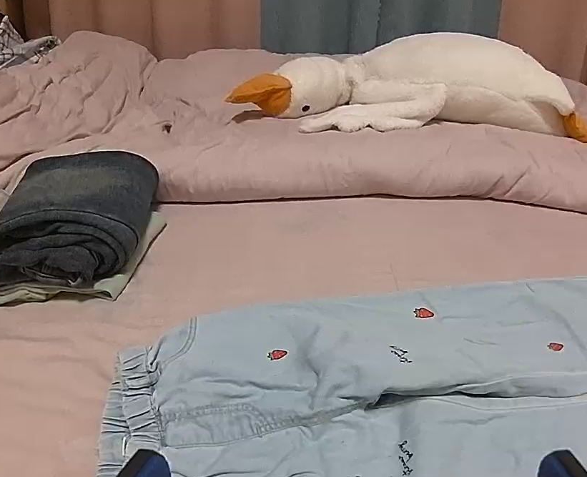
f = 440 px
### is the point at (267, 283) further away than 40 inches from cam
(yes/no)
no

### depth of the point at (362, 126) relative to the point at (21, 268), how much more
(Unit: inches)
~10 inches

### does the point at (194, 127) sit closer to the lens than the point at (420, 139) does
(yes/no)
no

